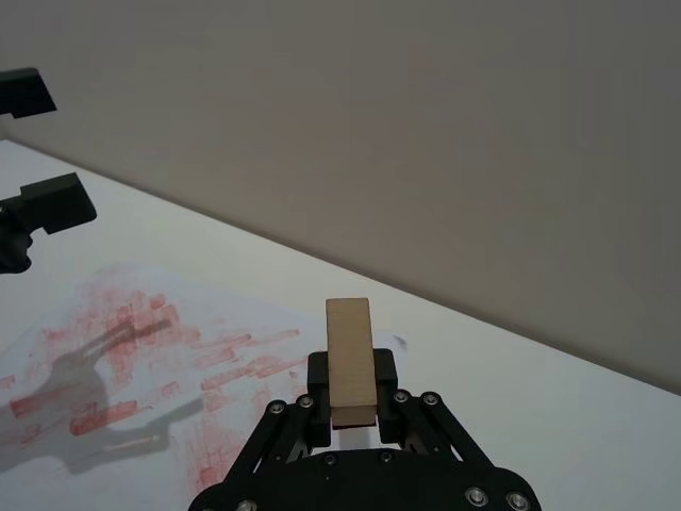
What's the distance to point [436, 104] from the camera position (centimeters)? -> 25.7 cm
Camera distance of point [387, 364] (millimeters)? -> 157 mm
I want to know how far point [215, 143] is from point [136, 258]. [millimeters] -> 125 mm
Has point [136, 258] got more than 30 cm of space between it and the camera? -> yes
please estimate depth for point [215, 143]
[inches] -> 14.5 in
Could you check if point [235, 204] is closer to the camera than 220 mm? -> no
